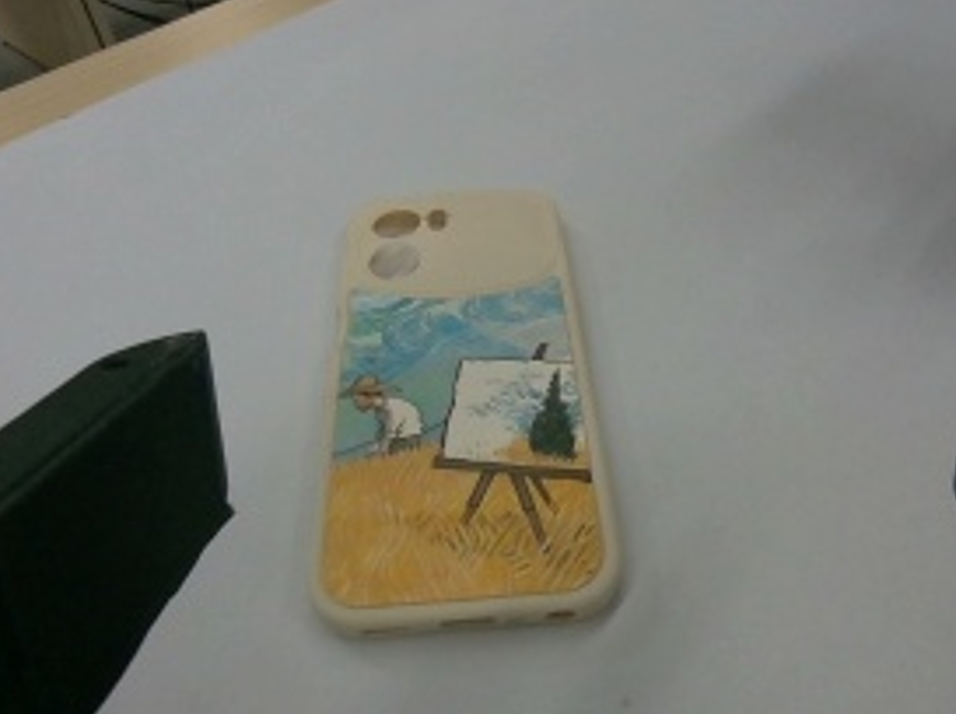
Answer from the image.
Question: Find the true width of the phone case. Report lengths in cm. Return JSON.
Answer: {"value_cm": 7.6}

